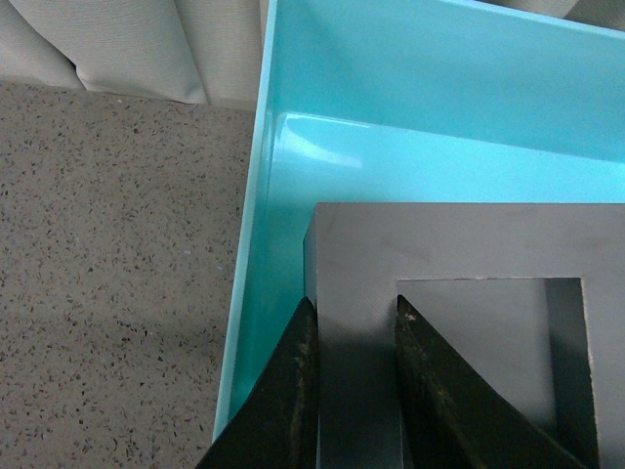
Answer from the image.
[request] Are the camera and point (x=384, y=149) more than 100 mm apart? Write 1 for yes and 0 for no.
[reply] 1
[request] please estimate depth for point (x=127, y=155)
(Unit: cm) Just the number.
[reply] 25.5
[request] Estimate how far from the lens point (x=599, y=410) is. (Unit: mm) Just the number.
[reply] 93
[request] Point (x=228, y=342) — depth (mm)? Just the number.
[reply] 128
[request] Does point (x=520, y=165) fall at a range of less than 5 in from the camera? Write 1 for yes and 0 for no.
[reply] 0
